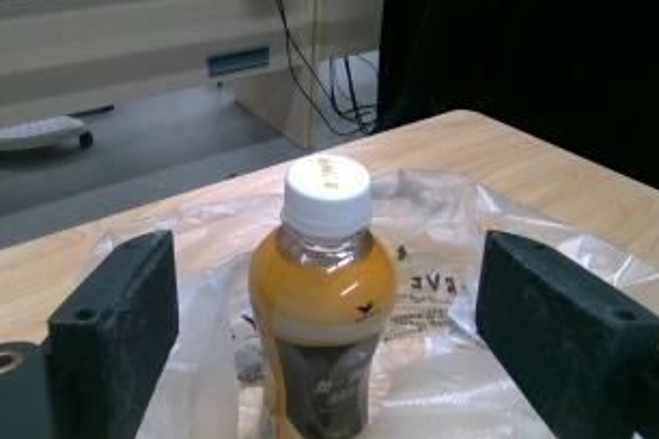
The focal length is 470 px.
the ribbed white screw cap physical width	28 millimeters
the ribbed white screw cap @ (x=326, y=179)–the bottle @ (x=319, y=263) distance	30 millimeters
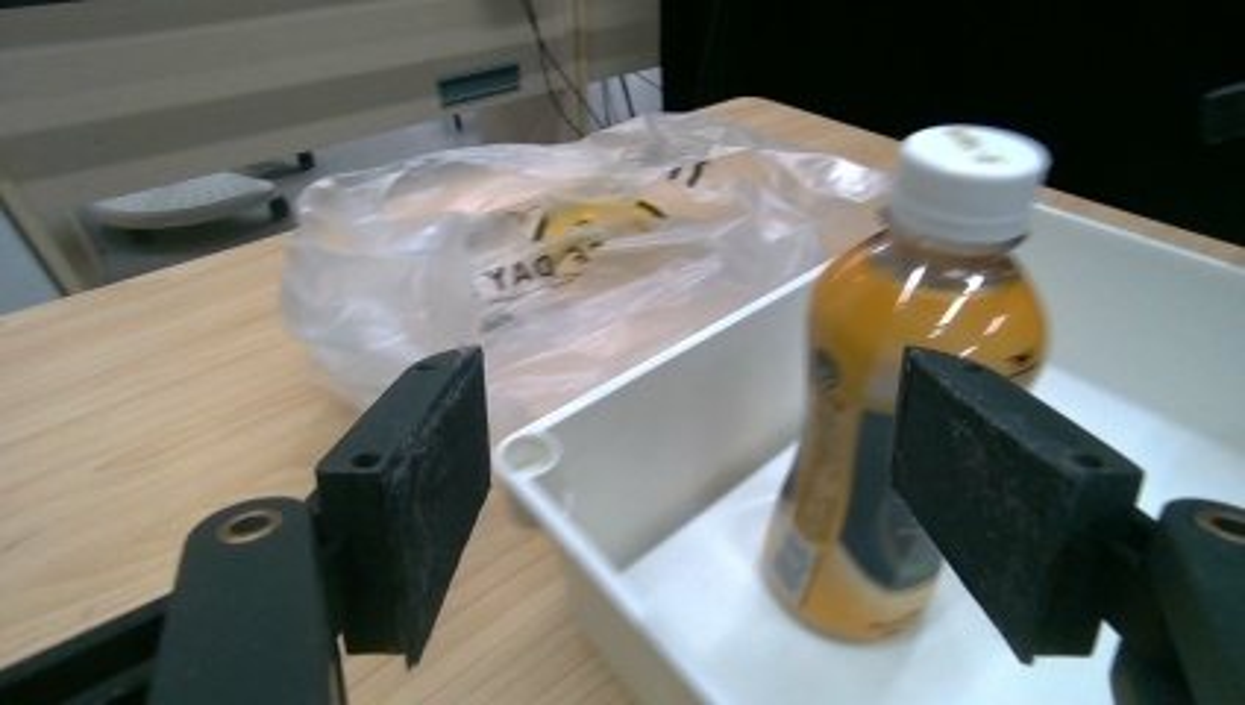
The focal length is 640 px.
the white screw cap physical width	27 millimeters
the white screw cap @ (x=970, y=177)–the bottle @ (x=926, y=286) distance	26 millimeters
